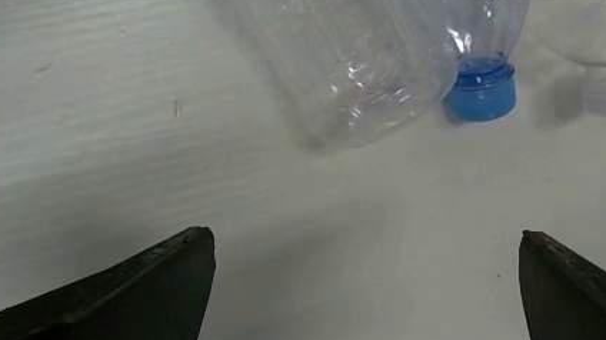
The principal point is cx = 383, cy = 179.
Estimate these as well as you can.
1. Provide the 3D position vector of the squarish bottle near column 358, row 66 in the camera's frame, axes x right, y down, z forward, in inches.
-0.5, -2.1, 10.2
